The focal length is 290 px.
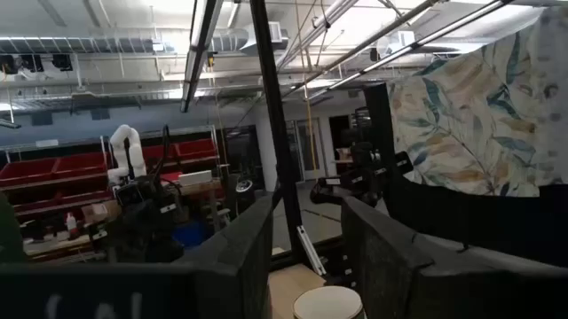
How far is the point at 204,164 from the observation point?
10.949 ft

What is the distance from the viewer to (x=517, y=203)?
6.193 ft

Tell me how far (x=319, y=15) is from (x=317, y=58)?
92.9 cm

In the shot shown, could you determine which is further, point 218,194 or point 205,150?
point 205,150

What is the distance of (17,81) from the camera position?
11.200 ft

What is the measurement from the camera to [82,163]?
308.9cm

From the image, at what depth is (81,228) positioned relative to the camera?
2.214 meters

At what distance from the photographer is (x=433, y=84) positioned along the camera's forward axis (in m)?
2.436

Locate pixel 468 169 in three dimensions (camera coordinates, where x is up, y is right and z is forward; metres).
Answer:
(-0.055, 1.408, 2.205)

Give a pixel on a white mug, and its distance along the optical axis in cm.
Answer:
(328, 304), 38.2 cm

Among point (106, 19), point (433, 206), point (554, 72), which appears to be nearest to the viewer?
point (554, 72)

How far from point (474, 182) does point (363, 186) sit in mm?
1773

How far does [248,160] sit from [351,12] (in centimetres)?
253.8

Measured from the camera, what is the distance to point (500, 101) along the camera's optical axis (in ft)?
6.663

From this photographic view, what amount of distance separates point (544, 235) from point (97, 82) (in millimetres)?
4715

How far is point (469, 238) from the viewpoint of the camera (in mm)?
2150

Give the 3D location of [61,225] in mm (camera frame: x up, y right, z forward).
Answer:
(-528, -1878, 2379)

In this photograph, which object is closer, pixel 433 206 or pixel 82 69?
pixel 433 206
